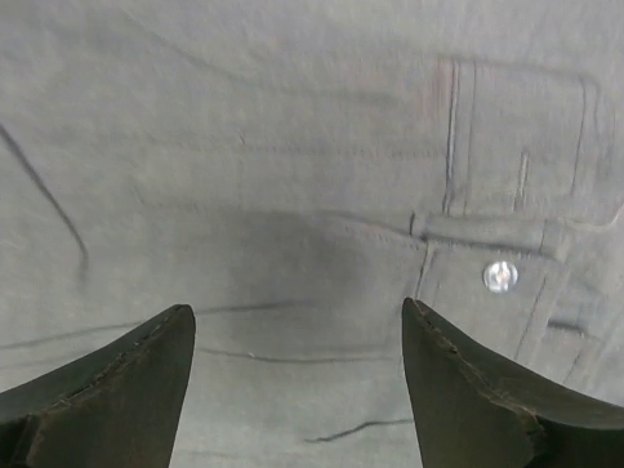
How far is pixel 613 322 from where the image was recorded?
0.697ft

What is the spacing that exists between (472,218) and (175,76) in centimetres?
11.6

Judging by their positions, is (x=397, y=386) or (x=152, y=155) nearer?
(x=152, y=155)

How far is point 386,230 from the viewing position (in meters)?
0.189

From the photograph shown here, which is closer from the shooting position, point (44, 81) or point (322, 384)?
point (44, 81)

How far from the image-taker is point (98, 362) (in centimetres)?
9.7

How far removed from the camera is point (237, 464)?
8.57 inches

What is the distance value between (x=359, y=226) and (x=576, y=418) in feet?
0.420

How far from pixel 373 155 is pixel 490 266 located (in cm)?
6.5

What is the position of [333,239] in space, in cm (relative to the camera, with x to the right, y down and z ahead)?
(0.8, 0.2, 18.8)

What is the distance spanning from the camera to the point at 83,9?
15.5 cm

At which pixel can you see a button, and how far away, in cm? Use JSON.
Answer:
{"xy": [499, 276], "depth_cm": 20.0}

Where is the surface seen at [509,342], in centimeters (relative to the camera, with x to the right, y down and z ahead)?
(8.3, 4.5, 21.1)

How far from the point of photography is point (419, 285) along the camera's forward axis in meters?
0.198

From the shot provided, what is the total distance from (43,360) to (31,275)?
3.5 cm

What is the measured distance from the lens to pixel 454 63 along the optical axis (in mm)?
172

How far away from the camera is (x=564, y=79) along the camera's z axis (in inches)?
6.98
